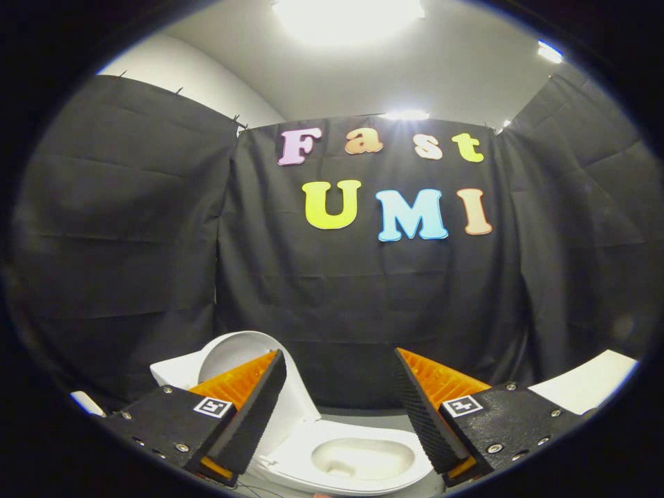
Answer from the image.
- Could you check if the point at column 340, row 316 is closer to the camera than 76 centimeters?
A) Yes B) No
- B
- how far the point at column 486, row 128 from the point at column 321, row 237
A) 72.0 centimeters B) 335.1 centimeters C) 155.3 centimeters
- C
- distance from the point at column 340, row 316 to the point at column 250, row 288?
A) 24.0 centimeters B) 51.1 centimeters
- B
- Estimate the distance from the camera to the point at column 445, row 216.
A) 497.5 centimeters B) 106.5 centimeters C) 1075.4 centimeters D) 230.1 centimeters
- B
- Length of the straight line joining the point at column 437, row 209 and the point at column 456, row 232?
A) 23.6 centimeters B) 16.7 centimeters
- B
